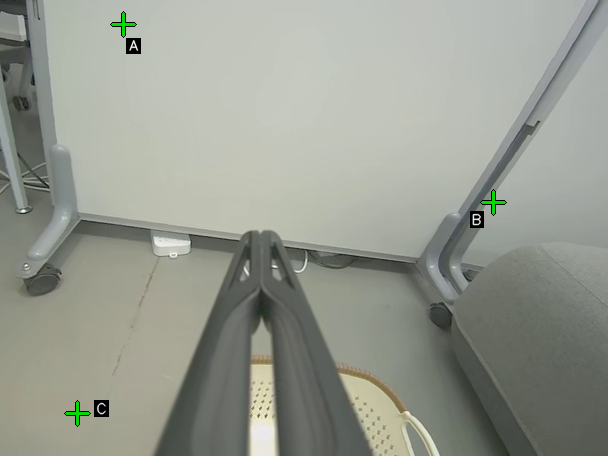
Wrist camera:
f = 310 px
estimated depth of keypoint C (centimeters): 43.7
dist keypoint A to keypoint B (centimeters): 93.7
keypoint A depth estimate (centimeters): 48.5
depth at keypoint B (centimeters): 86.8
